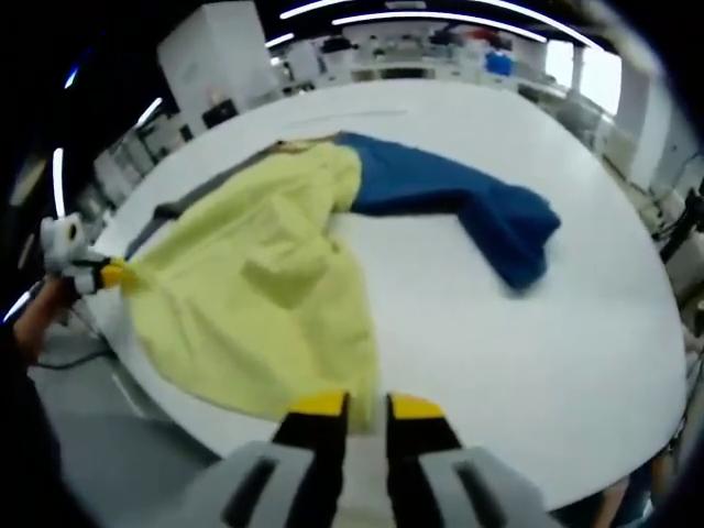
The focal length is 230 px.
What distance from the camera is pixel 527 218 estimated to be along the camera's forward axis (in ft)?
0.458

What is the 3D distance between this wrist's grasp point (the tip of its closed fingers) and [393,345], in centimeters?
2.2

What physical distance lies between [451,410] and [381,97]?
0.699 metres

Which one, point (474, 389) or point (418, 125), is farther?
point (418, 125)

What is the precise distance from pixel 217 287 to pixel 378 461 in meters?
0.197

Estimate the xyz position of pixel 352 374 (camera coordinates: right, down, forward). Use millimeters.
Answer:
(-6, 53, 128)

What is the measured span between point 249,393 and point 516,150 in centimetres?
43.5

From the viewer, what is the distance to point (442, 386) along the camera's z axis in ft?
0.386

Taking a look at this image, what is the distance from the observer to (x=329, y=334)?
0.142m

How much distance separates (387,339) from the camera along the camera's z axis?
0.458 feet

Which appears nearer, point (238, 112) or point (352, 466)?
point (352, 466)

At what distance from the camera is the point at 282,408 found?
12.3 centimetres

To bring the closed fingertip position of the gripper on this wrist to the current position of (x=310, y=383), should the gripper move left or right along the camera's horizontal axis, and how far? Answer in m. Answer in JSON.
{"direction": "left", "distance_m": 0.043}

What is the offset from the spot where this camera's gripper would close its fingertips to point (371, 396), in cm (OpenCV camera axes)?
(-0.6, 0.5, -1.2)

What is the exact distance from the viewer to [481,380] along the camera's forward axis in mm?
115

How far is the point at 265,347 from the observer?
149 millimetres

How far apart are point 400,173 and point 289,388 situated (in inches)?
9.00

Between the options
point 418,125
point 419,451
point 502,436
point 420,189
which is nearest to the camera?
point 419,451

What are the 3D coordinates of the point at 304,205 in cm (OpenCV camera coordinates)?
(-5.2, -7.2, 19.5)

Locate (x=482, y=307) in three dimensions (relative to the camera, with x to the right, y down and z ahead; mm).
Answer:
(80, 15, 139)

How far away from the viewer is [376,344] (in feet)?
0.455

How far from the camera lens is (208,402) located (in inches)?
5.12

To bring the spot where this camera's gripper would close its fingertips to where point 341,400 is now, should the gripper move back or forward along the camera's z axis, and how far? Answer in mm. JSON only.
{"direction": "back", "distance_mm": 32}

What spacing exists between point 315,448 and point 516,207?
200 mm

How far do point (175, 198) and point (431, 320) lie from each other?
0.580 meters

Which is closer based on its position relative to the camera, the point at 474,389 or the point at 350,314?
the point at 474,389

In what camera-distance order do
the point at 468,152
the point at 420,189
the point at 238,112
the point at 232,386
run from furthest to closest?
the point at 238,112, the point at 468,152, the point at 420,189, the point at 232,386
